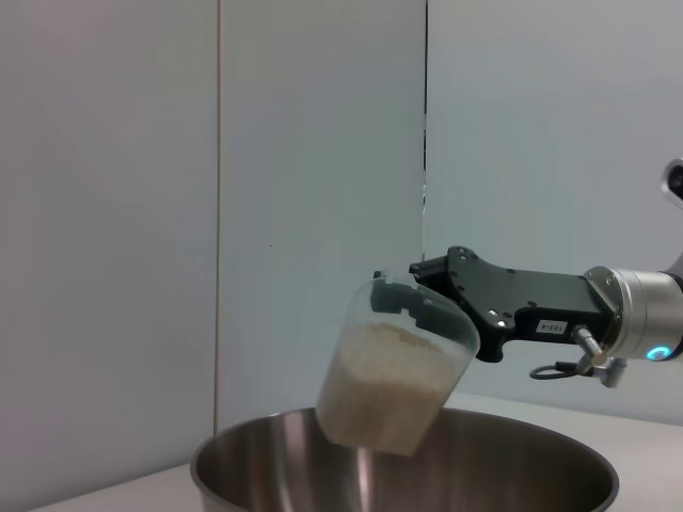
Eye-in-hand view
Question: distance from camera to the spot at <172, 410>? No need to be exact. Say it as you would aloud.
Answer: sixty-two centimetres

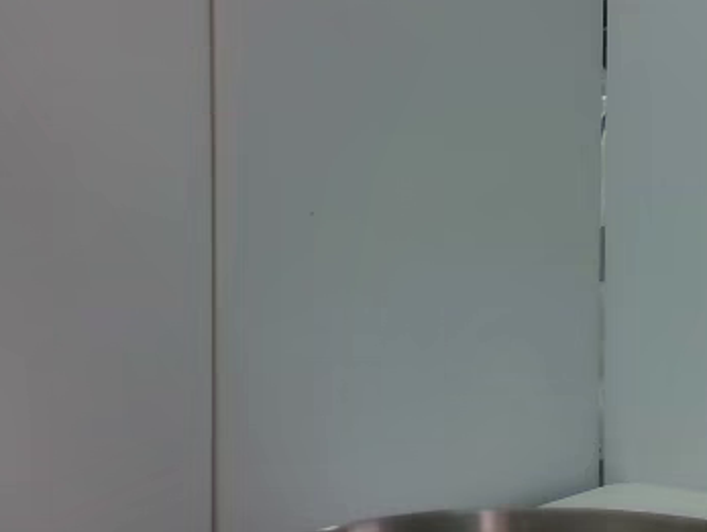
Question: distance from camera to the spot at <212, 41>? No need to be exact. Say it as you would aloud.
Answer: sixty-six centimetres

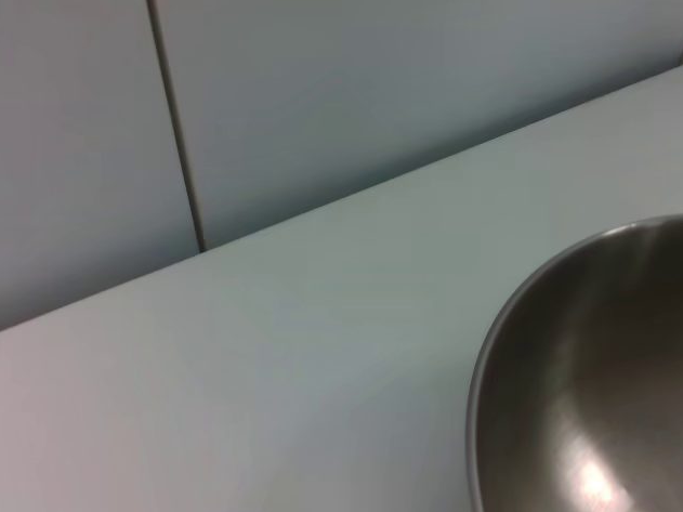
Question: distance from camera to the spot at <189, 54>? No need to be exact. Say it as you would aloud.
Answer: twenty-nine centimetres

